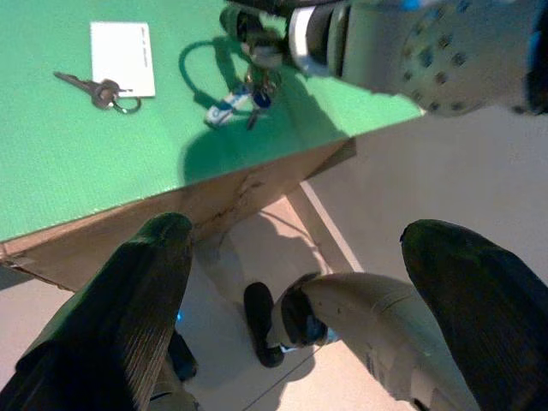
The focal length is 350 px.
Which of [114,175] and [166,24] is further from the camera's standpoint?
[166,24]

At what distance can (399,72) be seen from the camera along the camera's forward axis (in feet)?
0.611

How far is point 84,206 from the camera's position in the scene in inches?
10.46

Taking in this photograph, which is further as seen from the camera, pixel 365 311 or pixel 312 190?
pixel 312 190

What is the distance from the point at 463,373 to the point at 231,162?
0.266 metres

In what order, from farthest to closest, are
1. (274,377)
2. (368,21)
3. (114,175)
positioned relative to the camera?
(274,377)
(114,175)
(368,21)

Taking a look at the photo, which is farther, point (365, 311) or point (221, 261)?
point (221, 261)

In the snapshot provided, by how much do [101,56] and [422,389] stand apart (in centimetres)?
38.1

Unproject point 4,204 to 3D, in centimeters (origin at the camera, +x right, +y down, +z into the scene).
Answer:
(-19.6, -0.5, 24.8)

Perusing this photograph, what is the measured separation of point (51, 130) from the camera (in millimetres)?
273

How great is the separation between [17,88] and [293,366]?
2.304 feet

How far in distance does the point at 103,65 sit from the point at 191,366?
546 mm

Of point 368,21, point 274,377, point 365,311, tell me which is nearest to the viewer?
point 368,21

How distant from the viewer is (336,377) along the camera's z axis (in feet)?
2.571

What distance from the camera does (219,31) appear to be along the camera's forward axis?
1.159 feet

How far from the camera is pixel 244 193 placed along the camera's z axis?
452 millimetres

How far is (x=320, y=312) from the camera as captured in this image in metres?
0.432

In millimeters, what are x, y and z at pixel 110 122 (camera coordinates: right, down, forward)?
(-140, -74, 290)

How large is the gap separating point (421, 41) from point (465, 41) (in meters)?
0.023

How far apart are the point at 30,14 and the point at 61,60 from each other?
50 millimetres

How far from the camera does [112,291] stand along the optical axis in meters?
0.063

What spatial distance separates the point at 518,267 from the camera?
0.070 meters

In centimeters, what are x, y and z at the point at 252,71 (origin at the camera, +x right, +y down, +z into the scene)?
(-2.5, -14.1, 35.0)
